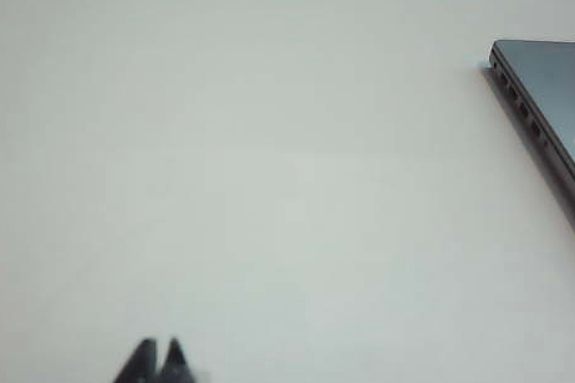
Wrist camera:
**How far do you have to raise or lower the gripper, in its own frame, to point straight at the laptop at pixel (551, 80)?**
7.6 cm down

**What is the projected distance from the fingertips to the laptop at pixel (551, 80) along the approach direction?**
29.5 cm

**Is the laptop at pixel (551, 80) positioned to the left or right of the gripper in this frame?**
right

